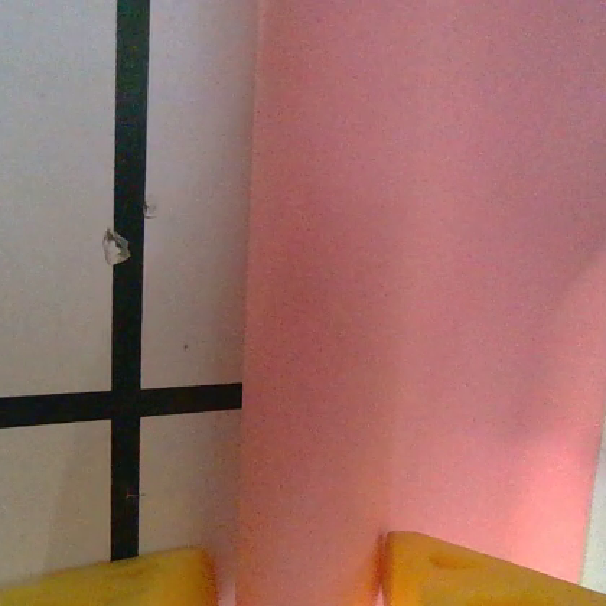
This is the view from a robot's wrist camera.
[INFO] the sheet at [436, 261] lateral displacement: right by 2 cm
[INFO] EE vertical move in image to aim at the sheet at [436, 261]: up
